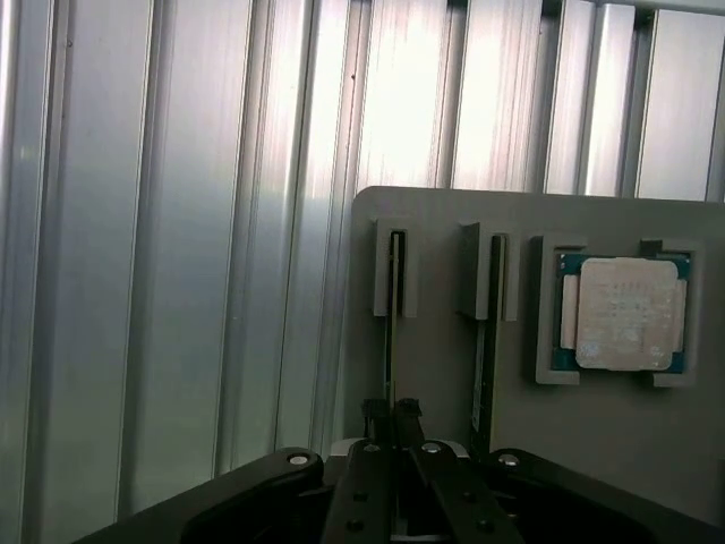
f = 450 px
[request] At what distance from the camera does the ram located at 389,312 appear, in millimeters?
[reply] Its depth is about 162 mm.
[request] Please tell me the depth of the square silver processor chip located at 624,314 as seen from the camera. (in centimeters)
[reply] Close to 17.0 cm.
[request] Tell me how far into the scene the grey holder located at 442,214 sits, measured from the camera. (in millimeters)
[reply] About 180 mm.
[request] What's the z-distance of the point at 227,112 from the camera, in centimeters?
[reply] Looks like 18.4 cm.
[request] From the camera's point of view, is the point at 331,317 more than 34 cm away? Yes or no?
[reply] no
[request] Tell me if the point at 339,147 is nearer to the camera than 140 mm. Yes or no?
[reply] no
